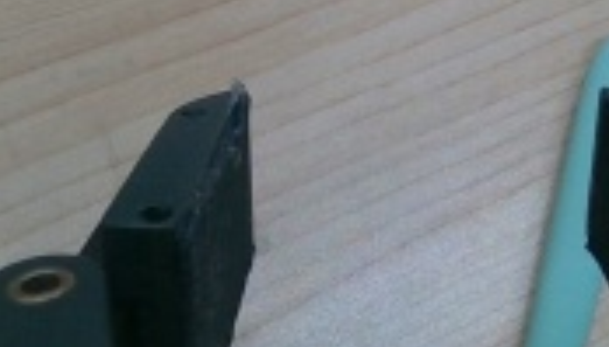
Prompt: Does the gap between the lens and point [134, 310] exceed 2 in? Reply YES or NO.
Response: YES

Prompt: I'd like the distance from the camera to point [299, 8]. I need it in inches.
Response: 7.5 in

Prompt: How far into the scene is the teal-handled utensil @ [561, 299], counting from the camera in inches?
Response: 6.2 in

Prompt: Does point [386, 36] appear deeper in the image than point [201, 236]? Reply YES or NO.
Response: YES

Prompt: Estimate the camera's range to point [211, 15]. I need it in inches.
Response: 7.3 in

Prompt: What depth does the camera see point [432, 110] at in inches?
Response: 7.0 in

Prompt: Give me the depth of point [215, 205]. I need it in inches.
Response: 3.3 in

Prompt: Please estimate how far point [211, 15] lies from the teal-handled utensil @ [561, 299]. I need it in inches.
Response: 4.1 in

